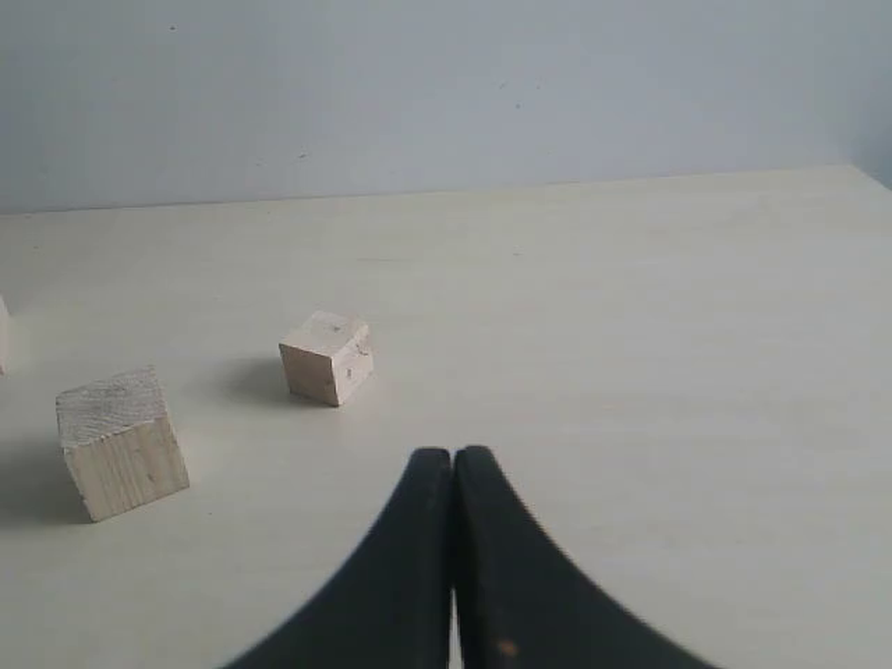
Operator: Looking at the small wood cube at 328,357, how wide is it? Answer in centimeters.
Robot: Approx. 5.6 cm
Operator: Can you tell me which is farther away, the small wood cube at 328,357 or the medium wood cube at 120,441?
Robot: The small wood cube
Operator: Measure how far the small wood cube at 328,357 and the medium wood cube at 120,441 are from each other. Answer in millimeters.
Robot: Approx. 115 mm
